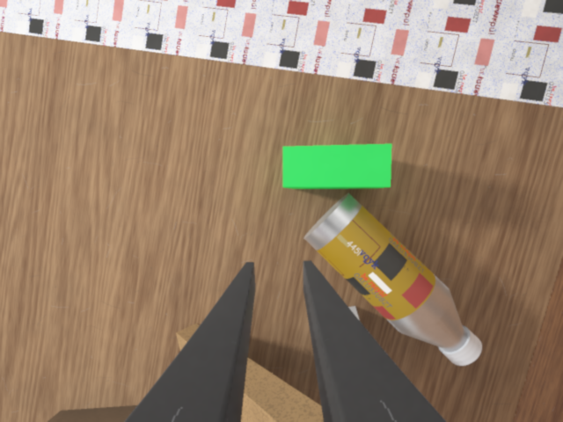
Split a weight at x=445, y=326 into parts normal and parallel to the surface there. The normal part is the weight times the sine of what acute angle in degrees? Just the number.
63

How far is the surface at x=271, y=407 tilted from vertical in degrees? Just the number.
0

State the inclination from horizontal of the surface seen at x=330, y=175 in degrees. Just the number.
0

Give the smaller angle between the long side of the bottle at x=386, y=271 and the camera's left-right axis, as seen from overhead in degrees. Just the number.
44

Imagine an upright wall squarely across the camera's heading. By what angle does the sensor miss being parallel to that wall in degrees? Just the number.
81

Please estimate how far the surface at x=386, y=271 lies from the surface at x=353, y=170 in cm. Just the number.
8

